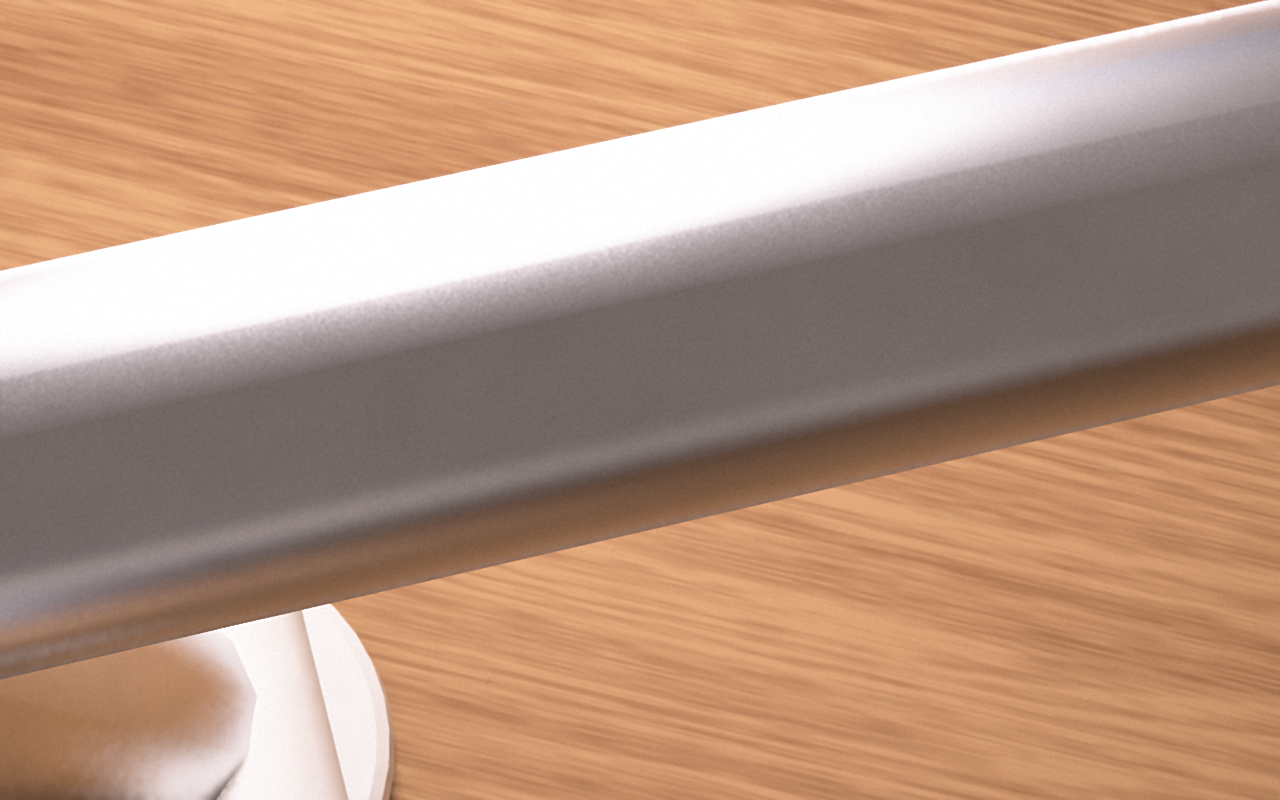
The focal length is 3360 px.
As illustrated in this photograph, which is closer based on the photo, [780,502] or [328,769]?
[328,769]

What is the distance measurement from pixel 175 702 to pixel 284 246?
329 millimetres

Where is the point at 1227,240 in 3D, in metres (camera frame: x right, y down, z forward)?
(0.115, -0.031, 0.656)

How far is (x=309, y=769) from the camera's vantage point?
41.00 inches

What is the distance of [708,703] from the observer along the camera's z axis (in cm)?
116.8

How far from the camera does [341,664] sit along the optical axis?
1135 mm

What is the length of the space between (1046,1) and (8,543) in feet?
2.21

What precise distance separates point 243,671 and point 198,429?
41.2 cm

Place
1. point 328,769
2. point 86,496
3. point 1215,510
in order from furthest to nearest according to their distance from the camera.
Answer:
point 1215,510, point 328,769, point 86,496

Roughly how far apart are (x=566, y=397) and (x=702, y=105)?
584 millimetres

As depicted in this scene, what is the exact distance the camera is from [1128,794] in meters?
1.16

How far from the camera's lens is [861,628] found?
1173 millimetres

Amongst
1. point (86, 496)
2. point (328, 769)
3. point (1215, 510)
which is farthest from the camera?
point (1215, 510)

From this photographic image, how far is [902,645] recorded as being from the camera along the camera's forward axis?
1.17m

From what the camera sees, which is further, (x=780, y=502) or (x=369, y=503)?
(x=780, y=502)

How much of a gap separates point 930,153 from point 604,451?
0.09 meters

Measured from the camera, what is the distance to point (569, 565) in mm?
1178

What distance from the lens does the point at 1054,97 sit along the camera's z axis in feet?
2.17

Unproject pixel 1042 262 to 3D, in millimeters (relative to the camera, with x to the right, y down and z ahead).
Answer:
(78, -27, 650)

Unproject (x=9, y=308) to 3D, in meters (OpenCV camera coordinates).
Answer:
(-0.120, -0.017, 0.637)

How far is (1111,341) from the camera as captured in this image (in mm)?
659

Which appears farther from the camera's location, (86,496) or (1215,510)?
(1215,510)

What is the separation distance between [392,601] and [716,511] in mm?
518
